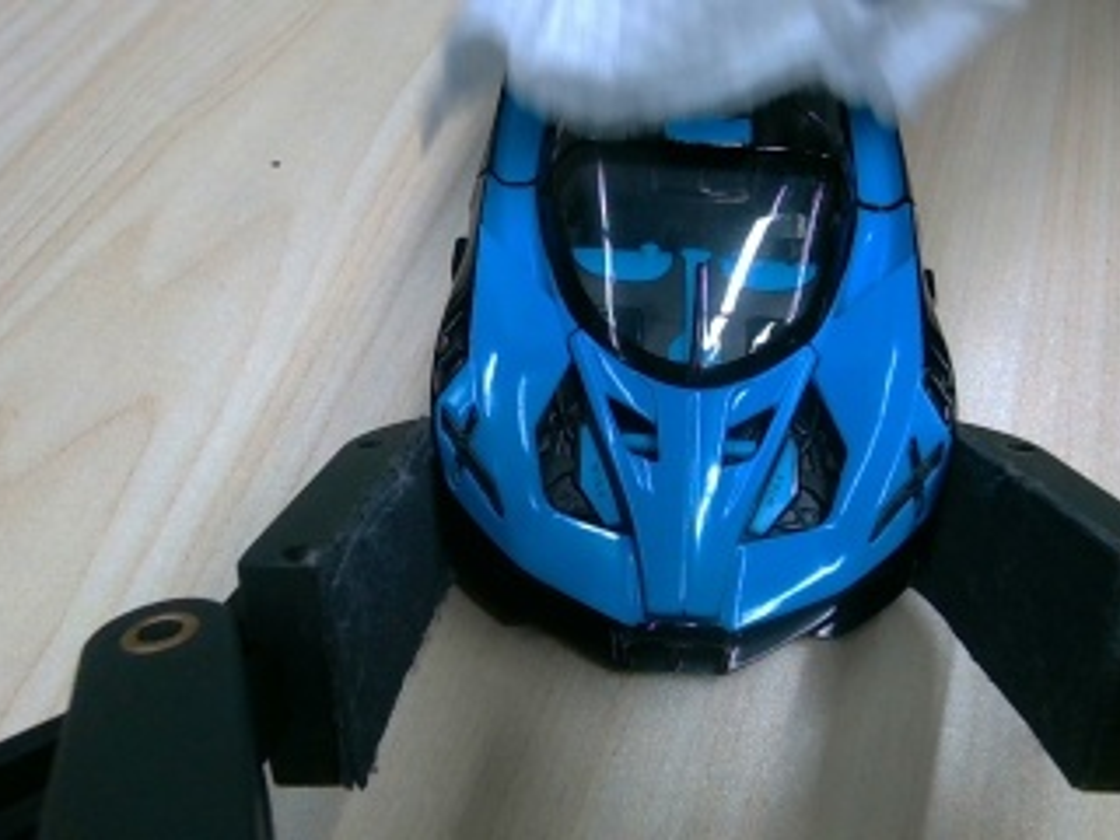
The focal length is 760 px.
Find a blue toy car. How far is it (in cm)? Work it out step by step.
Location: (694, 393)
Edge pixels: (693, 124), (693, 666)
Apparent size = 666 - 124 = 542 px
Physical size ≈ 6.2 cm
Distance = focal length · physical size / apparent size = 760 · 6.2 / 542 = 8.7 cm
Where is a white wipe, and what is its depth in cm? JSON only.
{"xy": [617, 64], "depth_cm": 9.6}
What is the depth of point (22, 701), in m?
0.102
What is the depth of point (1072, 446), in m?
0.120
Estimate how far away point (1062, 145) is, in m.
0.148
